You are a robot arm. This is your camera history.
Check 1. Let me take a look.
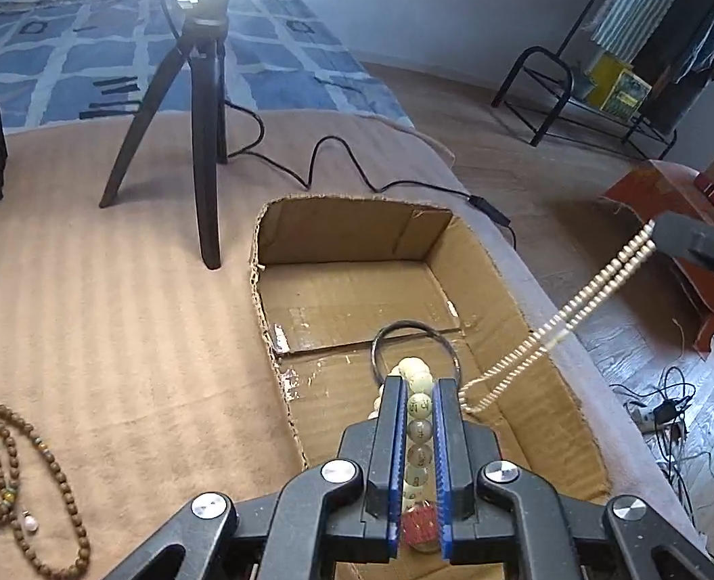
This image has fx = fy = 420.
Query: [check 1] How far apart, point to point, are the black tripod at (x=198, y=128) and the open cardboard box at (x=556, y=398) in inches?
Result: ~12.2 inches
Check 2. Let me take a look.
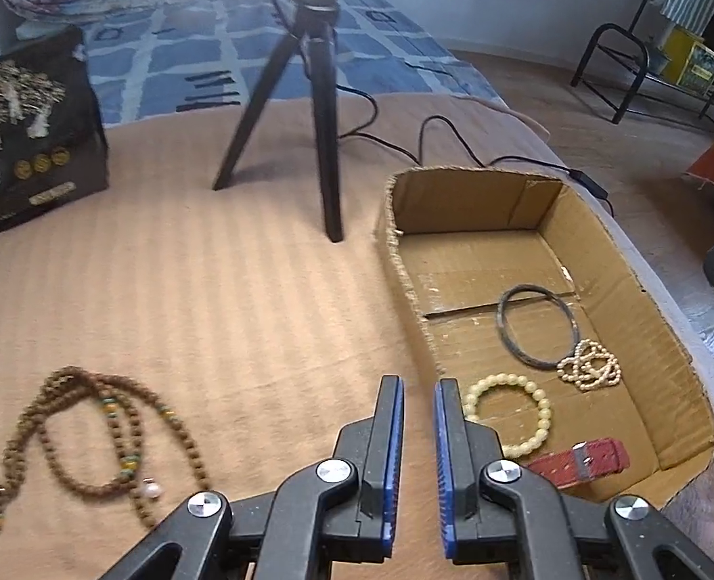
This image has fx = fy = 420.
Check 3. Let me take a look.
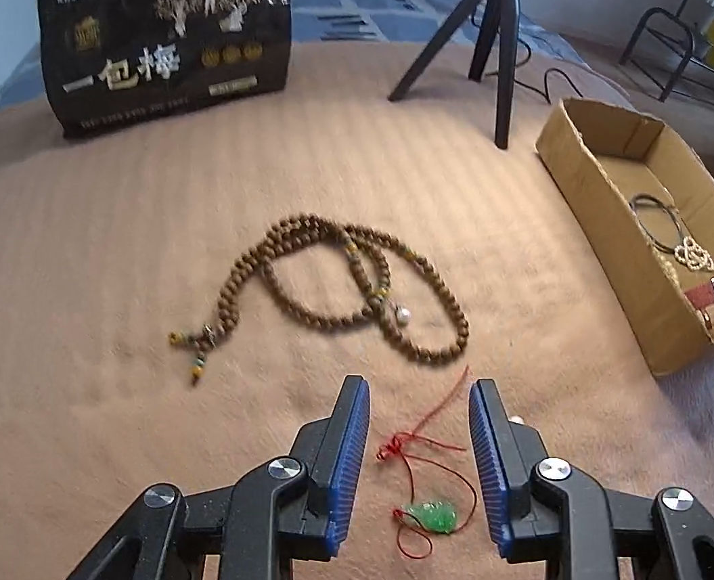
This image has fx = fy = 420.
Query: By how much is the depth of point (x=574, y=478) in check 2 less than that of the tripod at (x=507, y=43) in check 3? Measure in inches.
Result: 5.7 inches
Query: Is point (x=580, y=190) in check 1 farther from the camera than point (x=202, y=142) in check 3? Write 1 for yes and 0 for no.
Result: 1
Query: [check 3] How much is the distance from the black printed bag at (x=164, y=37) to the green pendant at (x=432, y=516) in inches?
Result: ~16.1 inches
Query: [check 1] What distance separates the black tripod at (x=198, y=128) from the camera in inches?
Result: ~10.2 inches
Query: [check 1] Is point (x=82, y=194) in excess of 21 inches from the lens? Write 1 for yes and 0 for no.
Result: 0
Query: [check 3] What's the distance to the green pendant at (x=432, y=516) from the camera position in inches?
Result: ~7.4 inches
